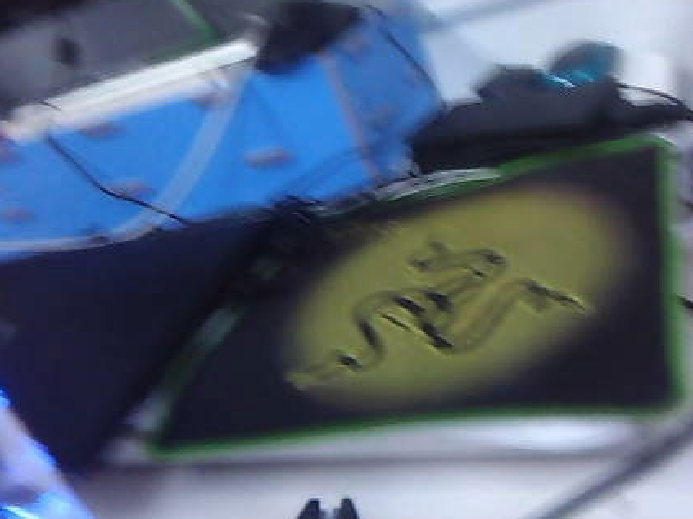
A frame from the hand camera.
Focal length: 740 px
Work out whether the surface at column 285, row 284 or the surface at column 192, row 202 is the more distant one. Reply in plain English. The surface at column 192, row 202 is further.
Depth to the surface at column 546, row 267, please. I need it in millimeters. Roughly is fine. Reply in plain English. It's roughly 403 millimeters from the lens.
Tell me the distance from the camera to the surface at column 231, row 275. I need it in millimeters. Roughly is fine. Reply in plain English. It's 509 millimeters away.
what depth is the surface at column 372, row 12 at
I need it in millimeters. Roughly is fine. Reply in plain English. Its depth is about 646 millimeters.
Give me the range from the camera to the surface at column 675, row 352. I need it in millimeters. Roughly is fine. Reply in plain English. 311 millimeters.
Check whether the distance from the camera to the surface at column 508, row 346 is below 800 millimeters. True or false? True.
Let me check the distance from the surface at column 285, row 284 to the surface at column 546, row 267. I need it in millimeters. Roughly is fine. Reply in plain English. It's about 190 millimeters.
